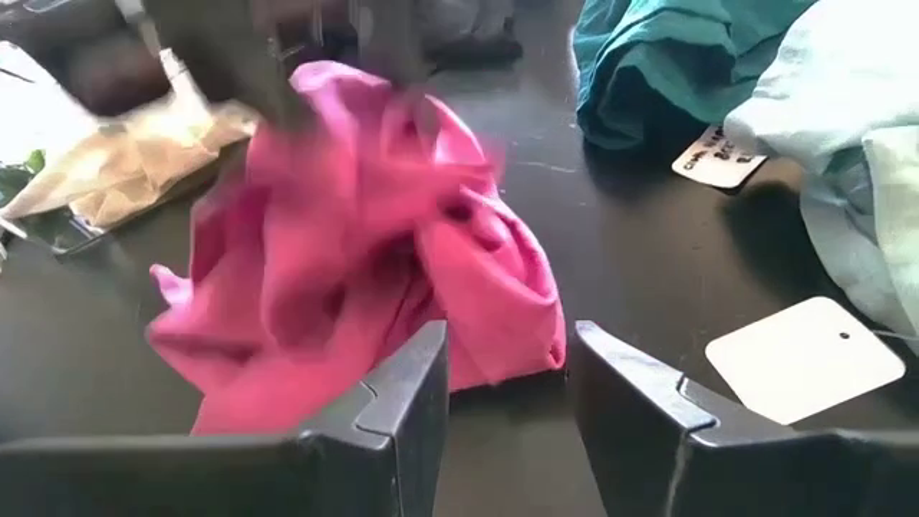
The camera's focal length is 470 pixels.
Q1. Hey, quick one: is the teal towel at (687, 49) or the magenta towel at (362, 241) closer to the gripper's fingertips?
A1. The magenta towel.

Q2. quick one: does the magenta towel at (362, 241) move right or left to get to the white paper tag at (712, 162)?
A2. Right.

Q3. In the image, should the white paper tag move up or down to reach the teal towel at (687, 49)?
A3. Up.

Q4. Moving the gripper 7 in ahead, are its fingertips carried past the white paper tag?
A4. Yes.

